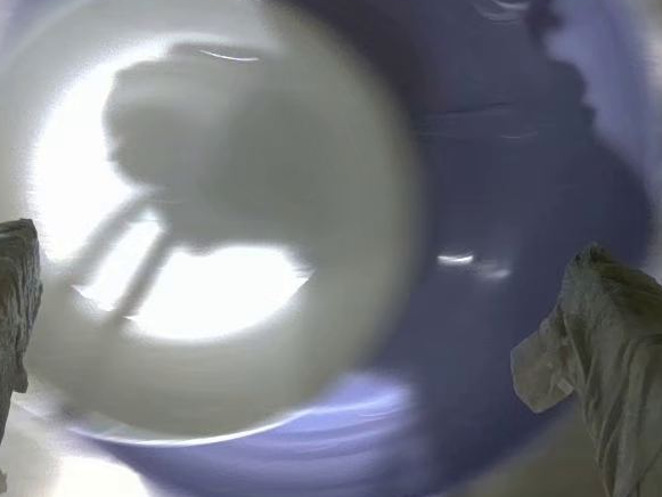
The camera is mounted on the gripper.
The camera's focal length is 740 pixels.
How far away does the lilac plate at 523,178 sit from the point where this was shot? [cm] No need to be exact.
23 centimeters

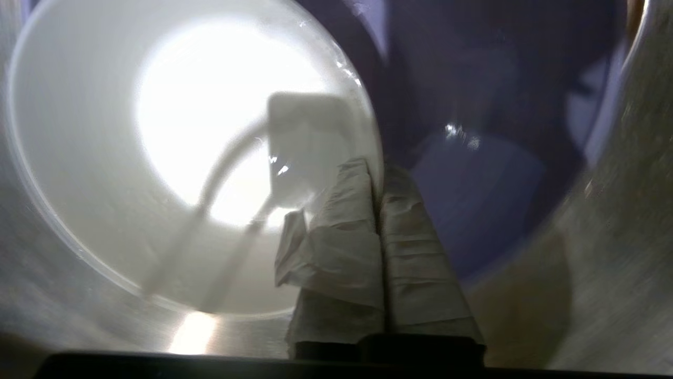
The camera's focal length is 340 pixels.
How far away does the spot at 103,316 sit from the point where this was shot? [cm] No need to be exact.
21 centimeters

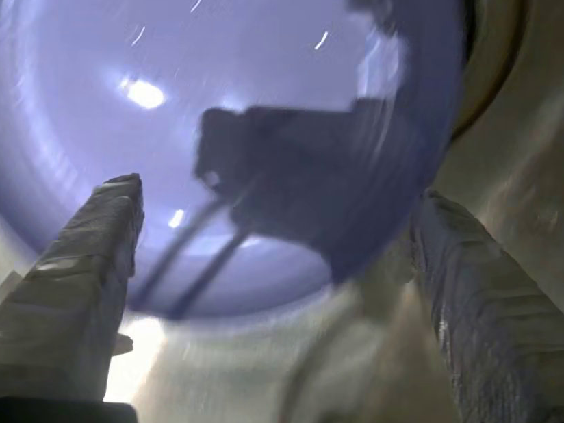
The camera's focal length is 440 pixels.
How far away does the spot at 232,225 sit from the point where this was shot? [cm] No need to be exact.
20 centimeters

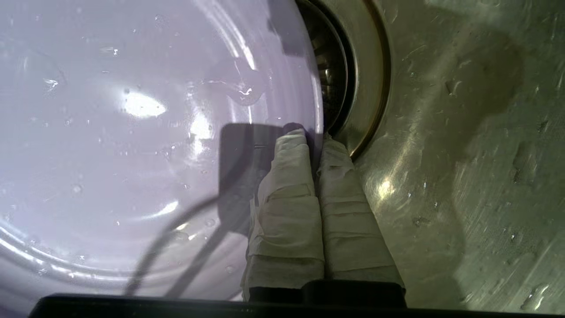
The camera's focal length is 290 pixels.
How far away does the basin floor at 463,177 sit from the point where this was shot? [cm] No need to be exact.
15 centimeters

